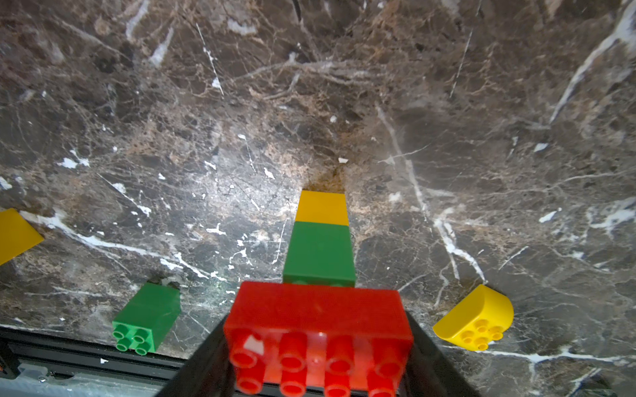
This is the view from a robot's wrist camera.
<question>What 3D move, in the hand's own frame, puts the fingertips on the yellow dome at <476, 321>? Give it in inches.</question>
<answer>5.2 in right; 3.2 in down; 2.4 in forward</answer>
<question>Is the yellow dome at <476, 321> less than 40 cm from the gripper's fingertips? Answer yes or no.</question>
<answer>yes</answer>
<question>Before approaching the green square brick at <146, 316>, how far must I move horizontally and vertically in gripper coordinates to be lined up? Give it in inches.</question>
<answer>5.7 in left; 3.1 in down</answer>
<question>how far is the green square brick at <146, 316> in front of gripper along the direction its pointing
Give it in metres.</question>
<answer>roughly 0.062 m</answer>
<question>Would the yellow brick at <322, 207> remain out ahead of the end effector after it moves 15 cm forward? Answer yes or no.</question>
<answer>no</answer>
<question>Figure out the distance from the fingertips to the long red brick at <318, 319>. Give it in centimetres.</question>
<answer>roughly 2.3 cm</answer>
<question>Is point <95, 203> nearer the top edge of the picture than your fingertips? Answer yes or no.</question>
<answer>yes</answer>
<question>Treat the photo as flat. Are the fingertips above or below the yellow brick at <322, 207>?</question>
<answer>below</answer>
